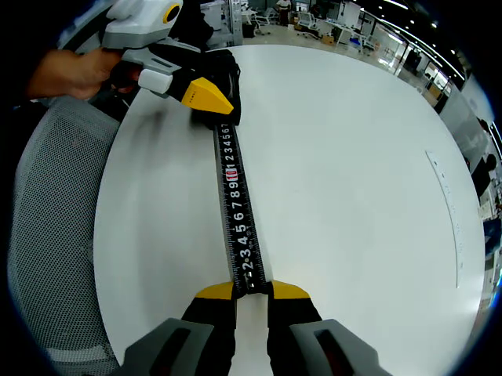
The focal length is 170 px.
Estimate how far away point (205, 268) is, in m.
0.126
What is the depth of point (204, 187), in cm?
15.1
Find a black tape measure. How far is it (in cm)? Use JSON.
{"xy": [241, 238], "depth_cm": 11.5}
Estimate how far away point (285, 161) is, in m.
0.158
